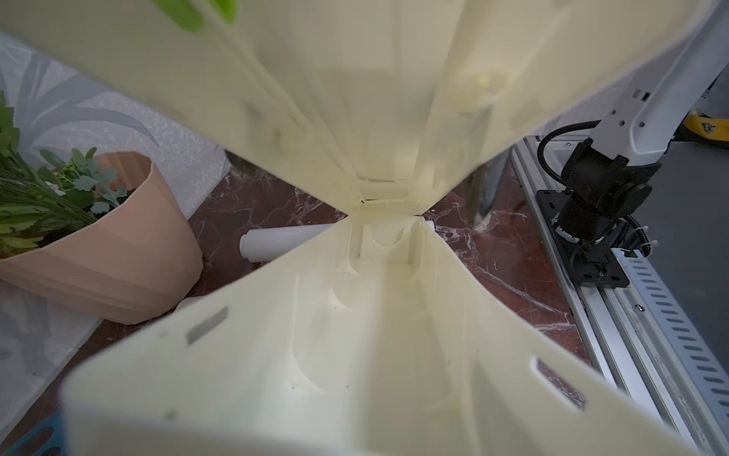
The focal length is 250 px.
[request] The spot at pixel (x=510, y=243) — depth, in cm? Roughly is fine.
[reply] It's roughly 44 centimeters from the lens.
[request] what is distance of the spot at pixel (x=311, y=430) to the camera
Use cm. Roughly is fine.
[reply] That's 6 centimeters.
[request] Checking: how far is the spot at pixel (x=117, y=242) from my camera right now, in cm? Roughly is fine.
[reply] Looks like 30 centimeters.
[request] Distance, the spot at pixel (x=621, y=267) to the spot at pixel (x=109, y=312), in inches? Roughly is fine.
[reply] Just about 29 inches.
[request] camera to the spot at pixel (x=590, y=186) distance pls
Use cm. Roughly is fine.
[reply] 35 centimeters from the camera.
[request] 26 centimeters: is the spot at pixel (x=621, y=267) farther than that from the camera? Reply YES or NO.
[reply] YES
